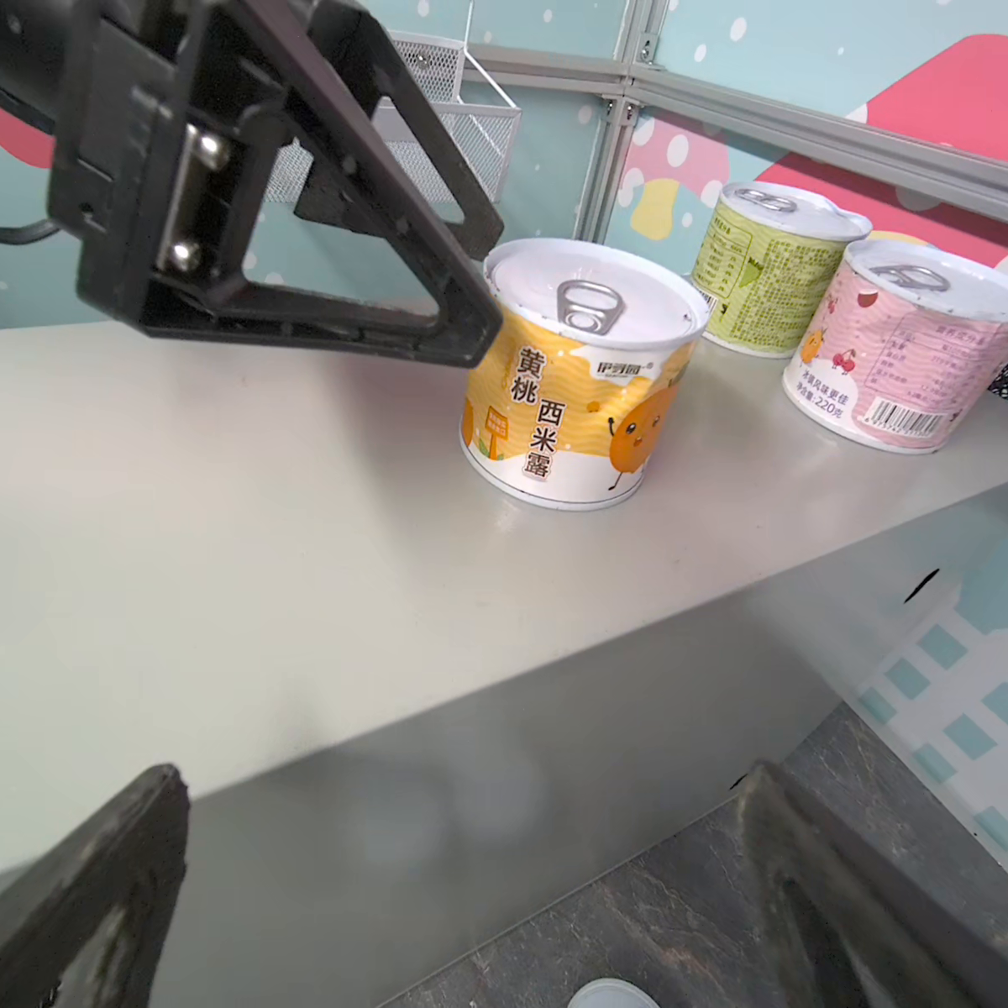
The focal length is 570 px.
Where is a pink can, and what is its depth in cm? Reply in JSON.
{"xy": [921, 323], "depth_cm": 22.4}
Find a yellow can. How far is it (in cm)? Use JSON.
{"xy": [579, 372], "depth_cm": 16.8}
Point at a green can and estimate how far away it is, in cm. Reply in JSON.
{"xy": [780, 233], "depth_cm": 27.1}
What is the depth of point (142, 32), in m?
0.105
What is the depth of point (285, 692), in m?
0.137
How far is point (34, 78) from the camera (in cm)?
13.7
